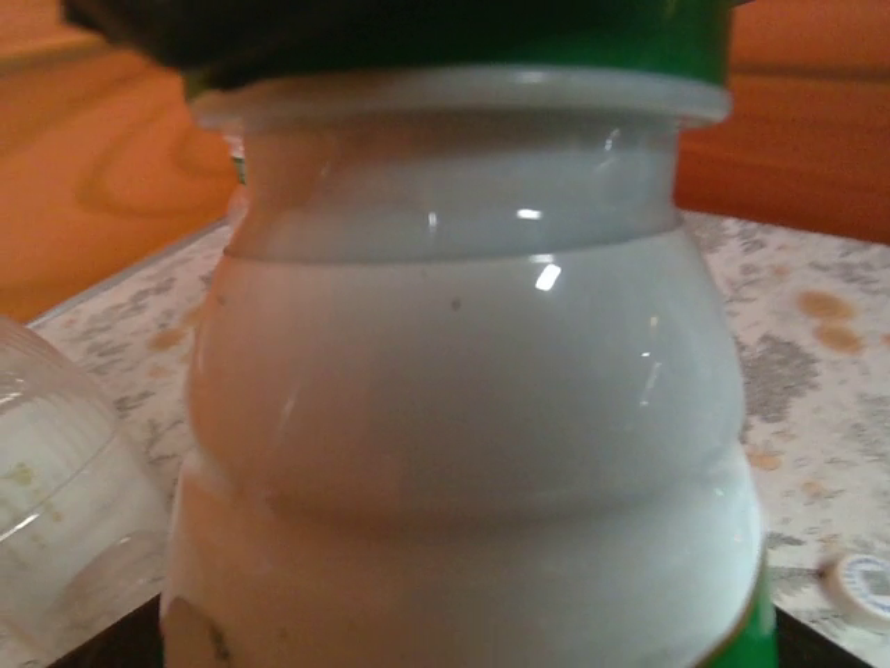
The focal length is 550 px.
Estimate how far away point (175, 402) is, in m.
0.366
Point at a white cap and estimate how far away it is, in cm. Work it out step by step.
Pixel: (857, 578)
Edges: (855, 554), (855, 624)
Span in the image = 624 - 554 = 70 px
Physical span ≈ 2.9 cm
Depth = focal length × physical span / span in the image = 550 × 2.9 / 70 = 22.8 cm
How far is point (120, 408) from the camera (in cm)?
36.5
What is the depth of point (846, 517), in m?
0.269
